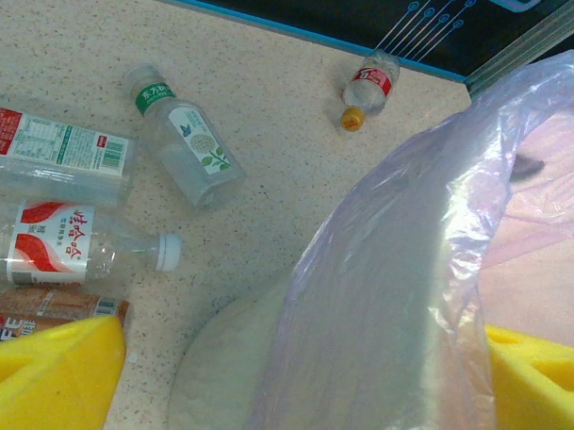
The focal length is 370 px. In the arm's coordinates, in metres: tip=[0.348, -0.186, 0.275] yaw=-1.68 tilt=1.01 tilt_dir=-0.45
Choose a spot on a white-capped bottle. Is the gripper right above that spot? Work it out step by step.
White-capped bottle: pixel (182, 138)
Spot straight below the gripper: (280, 337)
Error right in the image: about 0.003 m
Error up in the image: about 0.192 m
Image right, in the arm's axes = (cos(yaw), sin(yaw)) = (cos(-1.68), sin(-1.68)) = (-0.109, -0.994)
Image up, in the arm's axes = (-sin(yaw), cos(yaw)) = (0.994, -0.109)
Move = error right * image right + error up * image up = 0.003 * (-0.109, -0.994) + 0.192 * (0.994, -0.109) = (0.191, -0.024) m
New position = tip + move = (0.348, -0.186) + (0.191, -0.024) = (0.539, -0.210) m
Distance to move = sqrt(0.191^2 + (-0.024)^2) = 0.193 m
Lined up (within 0.02 m)? 0.193 >= 0.02, so no
